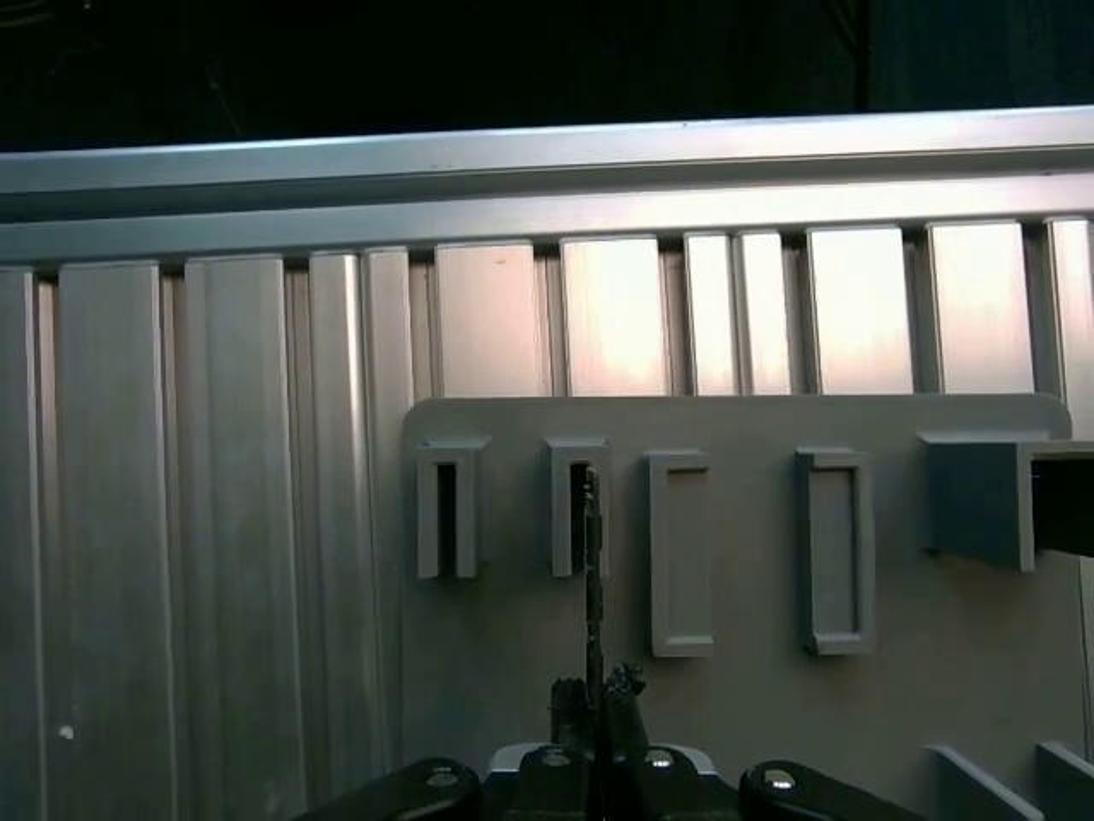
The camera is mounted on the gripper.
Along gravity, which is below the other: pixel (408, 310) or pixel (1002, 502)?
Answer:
pixel (408, 310)
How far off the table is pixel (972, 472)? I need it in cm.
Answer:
2.7 centimeters
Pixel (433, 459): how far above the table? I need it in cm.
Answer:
2.6 centimeters
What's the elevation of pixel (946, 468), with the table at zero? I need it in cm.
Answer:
1.6 centimeters
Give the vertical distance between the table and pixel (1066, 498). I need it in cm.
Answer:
2.3 centimeters
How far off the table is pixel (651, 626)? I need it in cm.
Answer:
1.8 centimeters
